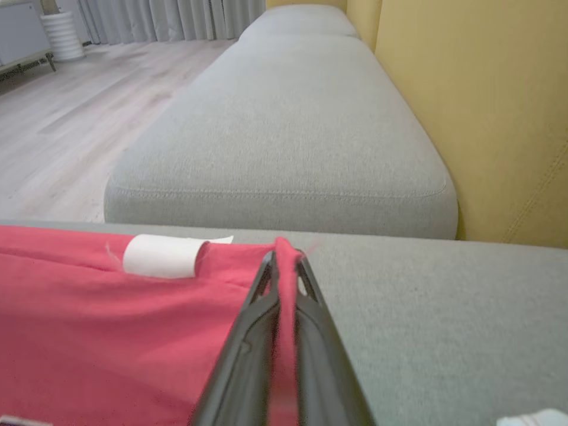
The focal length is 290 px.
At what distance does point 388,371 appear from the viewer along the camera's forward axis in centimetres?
17.2

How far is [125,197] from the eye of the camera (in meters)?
0.428

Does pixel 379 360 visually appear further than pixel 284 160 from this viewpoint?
No

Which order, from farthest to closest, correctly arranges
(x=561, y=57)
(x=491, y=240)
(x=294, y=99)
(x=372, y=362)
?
(x=294, y=99) > (x=491, y=240) > (x=561, y=57) > (x=372, y=362)

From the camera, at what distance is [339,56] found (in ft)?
2.924

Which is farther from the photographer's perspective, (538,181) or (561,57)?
(538,181)

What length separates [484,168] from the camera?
406mm

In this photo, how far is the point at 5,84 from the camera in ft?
7.019

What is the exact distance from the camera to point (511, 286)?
0.780 feet

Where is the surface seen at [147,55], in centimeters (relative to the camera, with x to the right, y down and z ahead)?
(-120.8, -139.4, 265.5)

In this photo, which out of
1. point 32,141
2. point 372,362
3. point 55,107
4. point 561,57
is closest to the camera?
point 372,362

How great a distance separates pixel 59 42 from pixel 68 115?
1.456 m

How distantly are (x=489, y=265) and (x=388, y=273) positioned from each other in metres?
0.099

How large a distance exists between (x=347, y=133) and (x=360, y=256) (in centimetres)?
27.7

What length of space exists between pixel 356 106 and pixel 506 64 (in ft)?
0.805

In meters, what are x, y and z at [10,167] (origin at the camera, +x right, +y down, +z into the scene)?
(-1.117, -0.190, 1.166)

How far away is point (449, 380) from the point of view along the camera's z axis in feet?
0.552

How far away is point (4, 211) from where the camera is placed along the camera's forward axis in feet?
3.092

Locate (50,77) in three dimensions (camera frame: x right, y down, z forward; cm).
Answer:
(-176.9, -103.1, 221.7)

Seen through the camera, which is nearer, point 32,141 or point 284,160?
point 284,160

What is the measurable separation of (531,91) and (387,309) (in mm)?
316

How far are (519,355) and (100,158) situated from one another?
139.6 cm

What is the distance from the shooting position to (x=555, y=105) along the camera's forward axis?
30.5 centimetres
